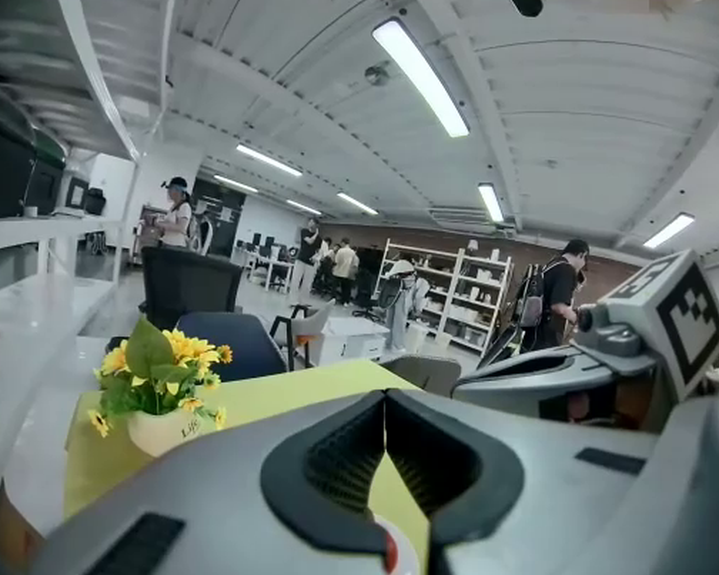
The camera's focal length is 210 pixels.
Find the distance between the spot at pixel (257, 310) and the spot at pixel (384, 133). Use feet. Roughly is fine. 11 ft
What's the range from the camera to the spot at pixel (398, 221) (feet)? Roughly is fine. 17 ft
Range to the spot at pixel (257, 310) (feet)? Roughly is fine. 11 ft
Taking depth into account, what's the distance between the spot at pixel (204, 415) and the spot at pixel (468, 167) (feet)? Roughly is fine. 12 ft
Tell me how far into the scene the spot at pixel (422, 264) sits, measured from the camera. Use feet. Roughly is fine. 16 ft
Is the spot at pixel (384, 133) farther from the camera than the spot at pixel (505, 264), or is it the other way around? the spot at pixel (505, 264)
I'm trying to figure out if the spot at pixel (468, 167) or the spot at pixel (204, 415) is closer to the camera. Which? the spot at pixel (204, 415)
